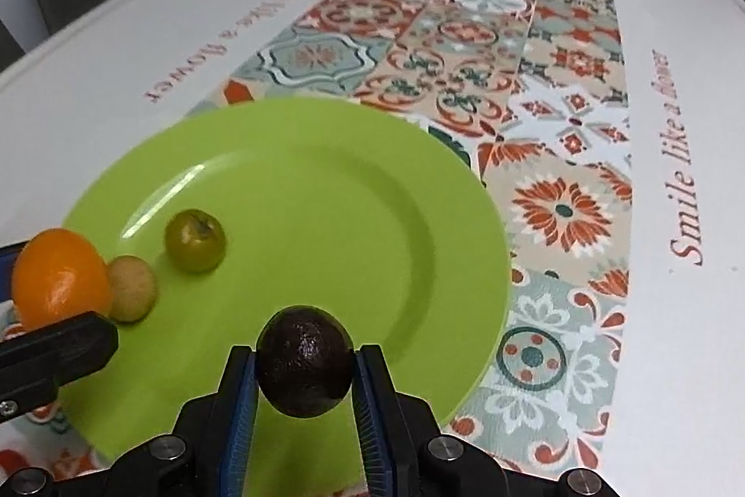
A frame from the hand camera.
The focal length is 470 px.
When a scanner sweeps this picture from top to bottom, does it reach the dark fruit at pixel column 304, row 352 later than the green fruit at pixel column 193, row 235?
yes

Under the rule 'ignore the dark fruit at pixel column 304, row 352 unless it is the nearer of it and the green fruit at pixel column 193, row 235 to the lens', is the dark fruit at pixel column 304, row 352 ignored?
no

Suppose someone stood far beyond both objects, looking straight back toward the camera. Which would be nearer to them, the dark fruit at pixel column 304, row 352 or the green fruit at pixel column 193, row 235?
the green fruit

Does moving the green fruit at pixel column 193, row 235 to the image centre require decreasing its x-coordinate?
no

